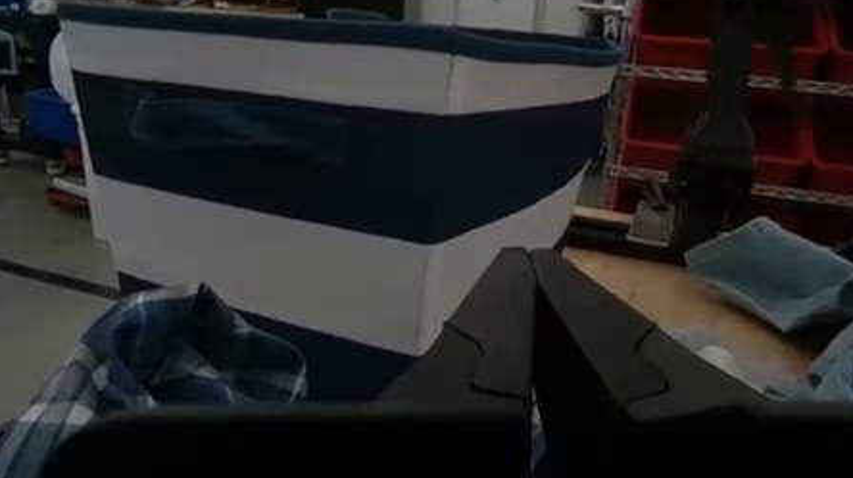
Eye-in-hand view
To point the jaws dead-on at the plaid shirt located at (150,384), how much should they move horizontally and vertically in the gripper's frame? Round it. Don't use digits.
Left: eleven centimetres, down: seven centimetres.
For alignment with the bin located at (331,185), what lateral step should the arm take? Round it. Don't use digits.
Left: eight centimetres.
